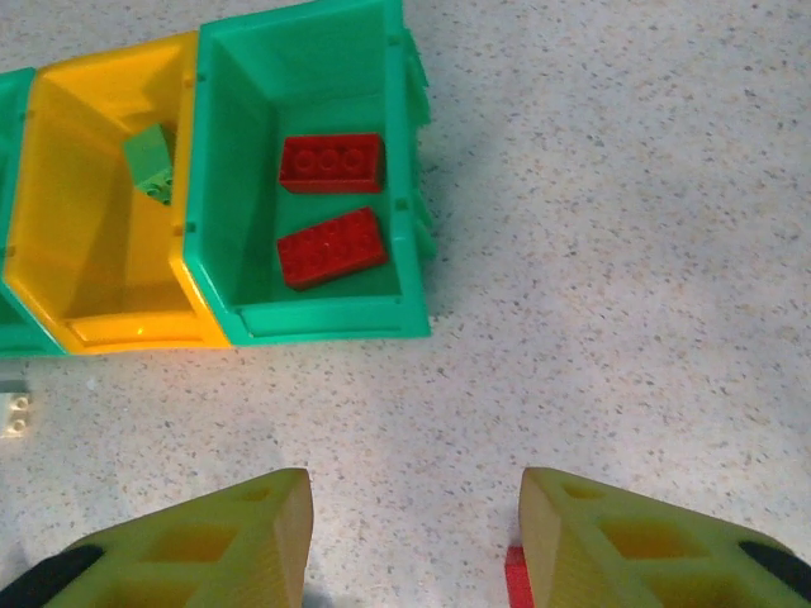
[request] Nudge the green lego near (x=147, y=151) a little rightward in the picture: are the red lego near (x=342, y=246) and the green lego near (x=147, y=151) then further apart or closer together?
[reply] closer together
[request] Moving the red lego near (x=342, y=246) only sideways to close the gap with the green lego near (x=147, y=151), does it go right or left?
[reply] left
